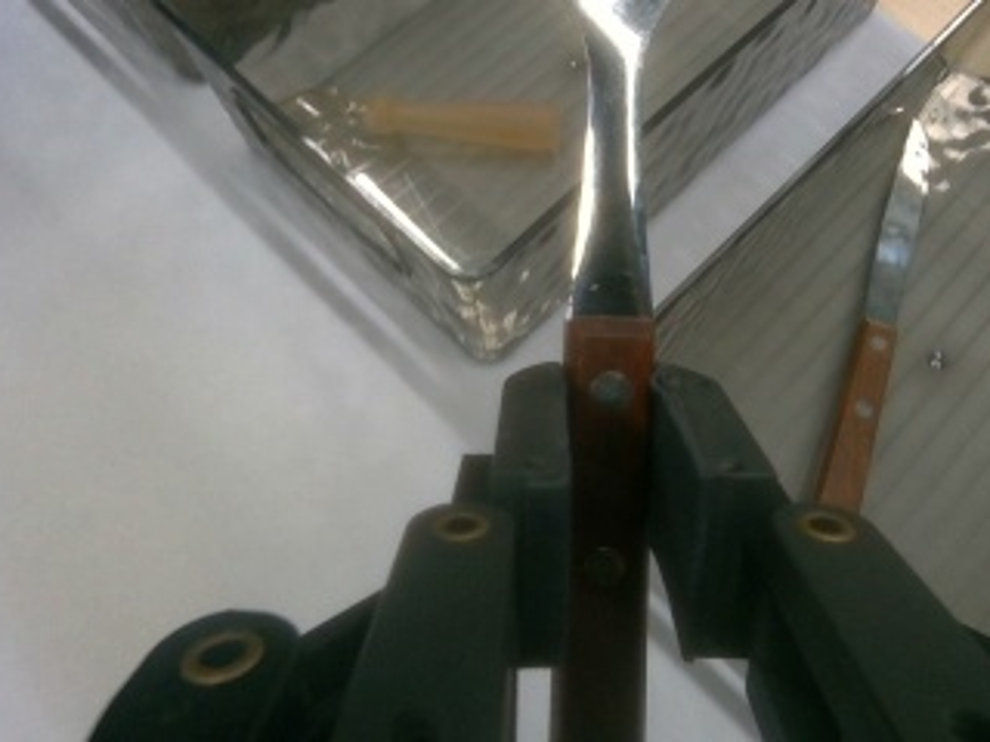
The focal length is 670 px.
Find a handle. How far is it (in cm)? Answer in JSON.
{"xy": [518, 128], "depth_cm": 26.9}
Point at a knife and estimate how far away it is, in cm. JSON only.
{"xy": [839, 486], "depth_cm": 23.3}
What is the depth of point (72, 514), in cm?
23.4
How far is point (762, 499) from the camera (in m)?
0.073
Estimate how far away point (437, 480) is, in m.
0.240
